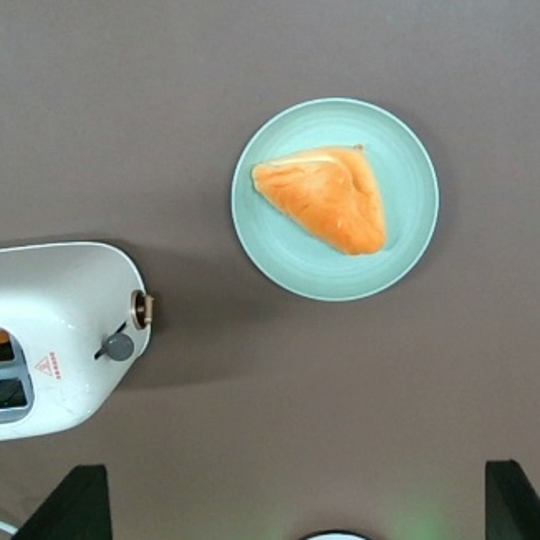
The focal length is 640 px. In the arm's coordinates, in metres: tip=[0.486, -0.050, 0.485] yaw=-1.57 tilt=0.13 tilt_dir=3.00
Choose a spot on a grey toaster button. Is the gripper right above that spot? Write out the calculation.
Grey toaster button: at (118, 348)
Going straight down, the gripper lands at: (343, 168)
Error right in the picture ≈ -0.189 m
Error up in the picture ≈ -0.129 m
Picture right, in the arm's axes = (cos(yaw), sin(yaw)) = (cos(-1.57), sin(-1.57)) = (0.001, -1.000)
Picture up, in the arm's axes = (-sin(yaw), cos(yaw)) = (1.000, 0.001)
Move = error right · picture right + error up · picture up = -0.189 · (0.001, -1.000) + (-0.129) · (1.000, 0.001) = (-0.129, 0.189) m
Target = tip + move = (0.486, -0.050) + (-0.129, 0.189) = (0.357, 0.139) m
Length of the move = √((-0.129)² + 0.189²) = 0.229 m
Lined up (within 0.02 m)? 0.229 ≥ 0.02, so no
